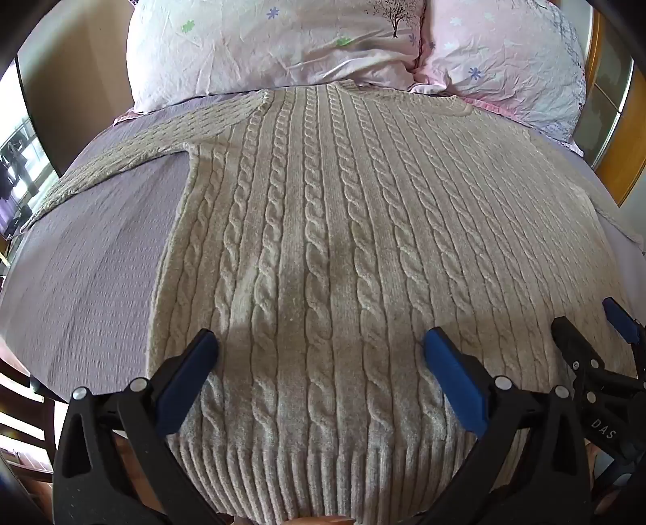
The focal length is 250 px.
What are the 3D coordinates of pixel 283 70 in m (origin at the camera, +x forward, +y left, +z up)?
(0.280, 0.057, 0.285)

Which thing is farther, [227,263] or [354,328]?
[227,263]

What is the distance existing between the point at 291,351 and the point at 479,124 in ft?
1.20

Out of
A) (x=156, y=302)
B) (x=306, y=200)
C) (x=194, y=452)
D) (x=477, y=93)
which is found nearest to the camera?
(x=194, y=452)

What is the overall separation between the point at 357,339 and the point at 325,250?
0.165 ft

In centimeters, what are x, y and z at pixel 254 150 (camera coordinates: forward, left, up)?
(19.3, 5.8, 9.9)

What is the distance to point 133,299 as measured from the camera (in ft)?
0.40

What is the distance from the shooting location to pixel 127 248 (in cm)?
14.3

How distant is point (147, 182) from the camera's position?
0.18m

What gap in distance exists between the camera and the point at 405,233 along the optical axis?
14.2 centimetres

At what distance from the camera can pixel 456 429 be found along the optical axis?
0.265ft

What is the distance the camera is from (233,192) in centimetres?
16.2

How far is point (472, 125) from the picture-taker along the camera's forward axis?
0.828 ft

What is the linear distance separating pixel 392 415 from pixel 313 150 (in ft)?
0.64

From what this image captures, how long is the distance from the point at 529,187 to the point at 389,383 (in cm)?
24.7

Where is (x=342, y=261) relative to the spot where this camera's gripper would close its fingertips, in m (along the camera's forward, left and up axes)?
(0.000, -0.011, 0.037)

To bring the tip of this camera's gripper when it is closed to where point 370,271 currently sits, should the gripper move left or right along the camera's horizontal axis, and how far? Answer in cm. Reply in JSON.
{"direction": "right", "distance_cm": 2.5}

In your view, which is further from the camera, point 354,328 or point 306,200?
point 306,200

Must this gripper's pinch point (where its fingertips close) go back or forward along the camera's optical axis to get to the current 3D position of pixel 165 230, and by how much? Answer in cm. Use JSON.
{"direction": "forward", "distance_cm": 2.0}

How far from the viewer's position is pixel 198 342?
0.296 feet

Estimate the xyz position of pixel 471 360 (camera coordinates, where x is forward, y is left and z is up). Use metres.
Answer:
(0.075, -0.055, -0.035)

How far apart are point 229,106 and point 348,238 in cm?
26.6

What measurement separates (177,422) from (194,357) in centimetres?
2.8

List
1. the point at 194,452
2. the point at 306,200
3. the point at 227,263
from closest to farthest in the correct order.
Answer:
the point at 194,452, the point at 227,263, the point at 306,200

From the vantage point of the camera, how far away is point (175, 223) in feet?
0.45

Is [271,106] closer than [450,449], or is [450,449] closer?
[450,449]

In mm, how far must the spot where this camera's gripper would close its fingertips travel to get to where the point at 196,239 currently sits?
90
